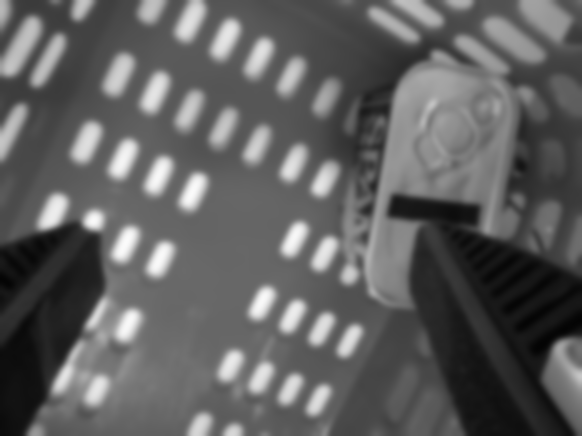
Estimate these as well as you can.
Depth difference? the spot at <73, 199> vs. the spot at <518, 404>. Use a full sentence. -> In this image, the spot at <73, 199> is behind the spot at <518, 404> by roughly 0.132 m.
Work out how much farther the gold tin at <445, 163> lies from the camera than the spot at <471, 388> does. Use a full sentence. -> How much farther the gold tin at <445, 163> is than the spot at <471, 388> from the camera: 0.094 m.
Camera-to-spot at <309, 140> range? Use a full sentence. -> From the lens, the spot at <309, 140> is about 0.212 m away.
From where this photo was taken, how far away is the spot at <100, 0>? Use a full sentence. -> The spot at <100, 0> has a depth from the camera of 0.171 m.
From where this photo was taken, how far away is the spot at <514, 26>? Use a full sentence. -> The spot at <514, 26> is at a depth of 0.147 m.
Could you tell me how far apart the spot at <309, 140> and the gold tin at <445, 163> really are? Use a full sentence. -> In the real scene, the spot at <309, 140> and the gold tin at <445, 163> are separated by 0.067 m, point to point.
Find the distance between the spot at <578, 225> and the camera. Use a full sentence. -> The spot at <578, 225> has a depth from the camera of 0.168 m.
